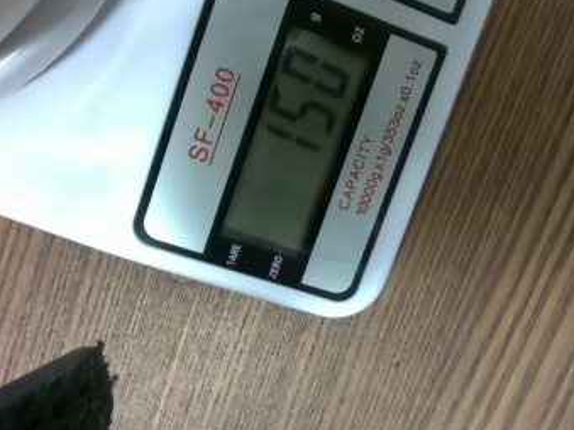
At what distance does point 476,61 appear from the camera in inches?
5.48

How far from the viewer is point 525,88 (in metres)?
0.139

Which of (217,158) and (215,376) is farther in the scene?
(215,376)

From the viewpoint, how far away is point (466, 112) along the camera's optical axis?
14.2 centimetres

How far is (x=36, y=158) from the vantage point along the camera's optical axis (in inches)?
5.29

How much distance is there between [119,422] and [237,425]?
34 mm

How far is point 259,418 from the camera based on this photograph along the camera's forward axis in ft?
0.544

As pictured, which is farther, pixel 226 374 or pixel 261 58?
pixel 226 374

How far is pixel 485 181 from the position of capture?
0.476ft

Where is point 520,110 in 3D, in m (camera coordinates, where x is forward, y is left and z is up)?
(0.140, -0.063, 0.028)

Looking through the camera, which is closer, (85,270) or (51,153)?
(51,153)

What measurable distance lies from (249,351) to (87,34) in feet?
0.302

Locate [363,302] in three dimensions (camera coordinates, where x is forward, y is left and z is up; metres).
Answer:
(0.139, -0.020, -0.022)

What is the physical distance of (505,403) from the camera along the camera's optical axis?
156mm

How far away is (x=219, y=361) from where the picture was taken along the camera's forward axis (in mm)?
164

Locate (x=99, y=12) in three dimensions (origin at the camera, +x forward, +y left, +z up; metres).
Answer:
(0.126, 0.040, 0.044)

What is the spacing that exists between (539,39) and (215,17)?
0.274 feet

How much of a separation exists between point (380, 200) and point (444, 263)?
0.106 feet

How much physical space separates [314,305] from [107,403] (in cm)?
5.2

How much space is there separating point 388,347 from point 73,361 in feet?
0.296

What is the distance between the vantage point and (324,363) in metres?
0.160
